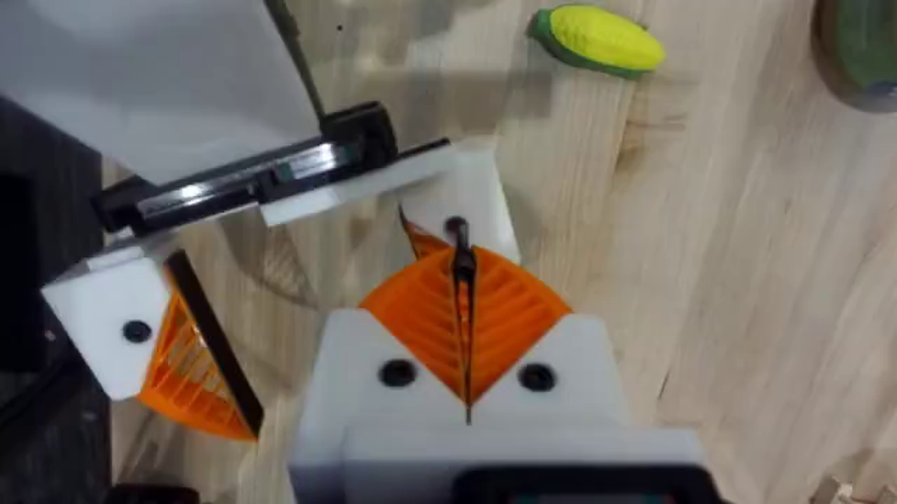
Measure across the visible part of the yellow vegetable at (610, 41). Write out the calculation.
Real size ~ 9.2 cm
Opposite edges: (530, 23), (665, 54)
Size in pixels = sqrt((665 - 530)**2 + (54 - 23)**2) = 139 px
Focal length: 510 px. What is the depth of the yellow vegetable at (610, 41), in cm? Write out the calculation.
Distance from the camera = focal length * real size / size in pixels = 510 * 9.2 / 139 = 33.8 cm
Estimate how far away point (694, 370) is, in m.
0.44
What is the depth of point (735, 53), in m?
0.37
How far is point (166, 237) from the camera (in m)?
0.20
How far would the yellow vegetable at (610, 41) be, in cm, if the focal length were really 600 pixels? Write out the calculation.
Distance from the camera = focal length * real size / size in pixels = 600 * 9.2 / 139 = 39.7 cm
